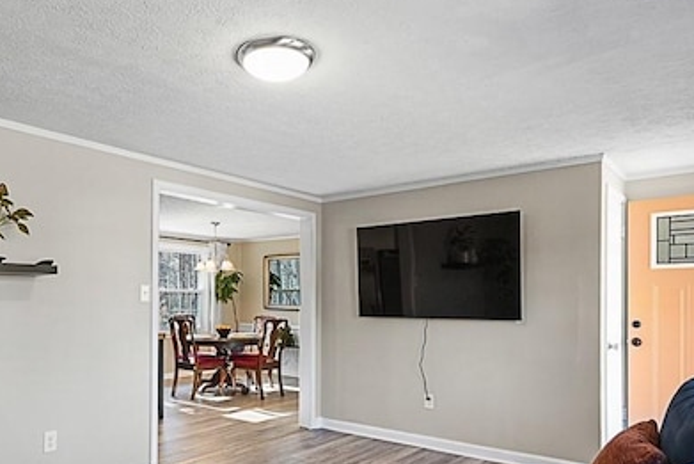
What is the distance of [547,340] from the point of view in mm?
4435

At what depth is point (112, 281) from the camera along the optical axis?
361 centimetres

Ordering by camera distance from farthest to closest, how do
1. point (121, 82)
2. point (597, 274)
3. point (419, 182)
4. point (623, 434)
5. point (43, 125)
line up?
point (419, 182) → point (597, 274) → point (43, 125) → point (121, 82) → point (623, 434)

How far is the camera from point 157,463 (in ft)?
12.7

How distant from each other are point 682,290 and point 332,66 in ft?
11.3

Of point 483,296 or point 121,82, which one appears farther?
point 483,296

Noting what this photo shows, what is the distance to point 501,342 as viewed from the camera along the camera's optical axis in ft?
15.2

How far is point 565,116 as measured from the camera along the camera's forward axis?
340 centimetres

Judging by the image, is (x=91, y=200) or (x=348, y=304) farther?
(x=348, y=304)

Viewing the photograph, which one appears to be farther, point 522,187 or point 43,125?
point 522,187

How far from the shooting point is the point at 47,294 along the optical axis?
3210mm

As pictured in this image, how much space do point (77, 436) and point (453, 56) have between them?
117 inches

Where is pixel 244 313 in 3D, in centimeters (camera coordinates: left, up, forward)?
(179, -142, 964)

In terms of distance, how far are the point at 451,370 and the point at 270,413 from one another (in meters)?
2.30

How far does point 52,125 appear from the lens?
10.5ft

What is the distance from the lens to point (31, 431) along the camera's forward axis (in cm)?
303

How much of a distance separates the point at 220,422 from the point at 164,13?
14.7 ft

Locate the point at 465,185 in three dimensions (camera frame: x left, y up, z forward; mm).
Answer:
(-947, 359, 4913)

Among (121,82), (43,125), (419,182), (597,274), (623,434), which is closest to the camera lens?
(623,434)

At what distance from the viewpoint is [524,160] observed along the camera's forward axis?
440 centimetres

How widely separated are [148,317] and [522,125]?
2671mm

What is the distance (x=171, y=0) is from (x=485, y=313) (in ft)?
11.4

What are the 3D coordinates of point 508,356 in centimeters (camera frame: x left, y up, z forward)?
(-123, -98, 457)
